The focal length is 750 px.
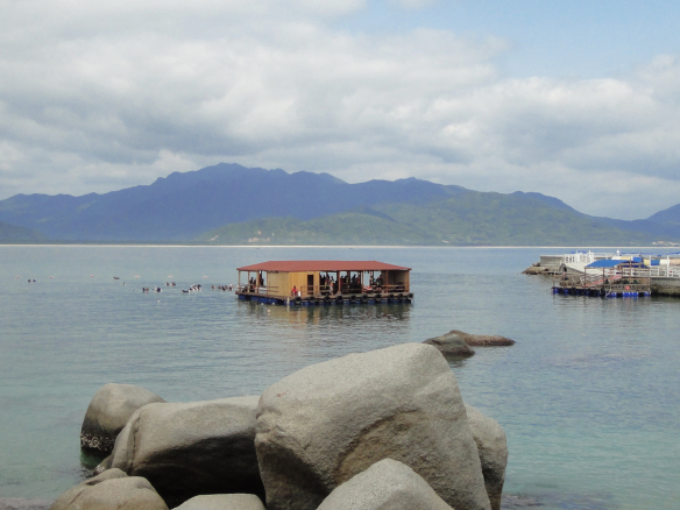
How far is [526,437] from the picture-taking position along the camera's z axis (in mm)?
19015

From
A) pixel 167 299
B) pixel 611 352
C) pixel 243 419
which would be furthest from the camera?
pixel 167 299

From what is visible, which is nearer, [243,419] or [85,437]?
[243,419]

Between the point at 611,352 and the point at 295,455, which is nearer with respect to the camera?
the point at 295,455

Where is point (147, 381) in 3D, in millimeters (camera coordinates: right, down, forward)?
(-6896, 4531, 26874)

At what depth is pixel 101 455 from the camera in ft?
54.9

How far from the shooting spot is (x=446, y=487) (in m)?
9.18

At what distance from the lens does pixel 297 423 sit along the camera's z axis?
8585 millimetres

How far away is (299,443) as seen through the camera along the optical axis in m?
8.50

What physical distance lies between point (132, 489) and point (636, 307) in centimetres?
5819

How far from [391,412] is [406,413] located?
0.66 ft

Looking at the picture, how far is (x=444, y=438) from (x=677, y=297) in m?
66.7

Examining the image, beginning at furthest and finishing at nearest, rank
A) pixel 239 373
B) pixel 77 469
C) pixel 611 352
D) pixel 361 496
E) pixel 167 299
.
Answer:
1. pixel 167 299
2. pixel 611 352
3. pixel 239 373
4. pixel 77 469
5. pixel 361 496

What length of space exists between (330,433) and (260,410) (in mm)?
959

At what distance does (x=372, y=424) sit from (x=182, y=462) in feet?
12.5

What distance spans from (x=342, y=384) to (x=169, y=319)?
44115 millimetres

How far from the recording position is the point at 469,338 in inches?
1521

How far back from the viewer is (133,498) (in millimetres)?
9650

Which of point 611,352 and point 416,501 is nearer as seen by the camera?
point 416,501

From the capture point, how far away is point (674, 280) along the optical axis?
7262 centimetres

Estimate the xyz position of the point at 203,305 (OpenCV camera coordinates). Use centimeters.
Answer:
(-1149, 429, 6290)

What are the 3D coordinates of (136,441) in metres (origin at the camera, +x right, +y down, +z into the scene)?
(-3.16, 2.91, 11.70)

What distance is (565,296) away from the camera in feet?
249
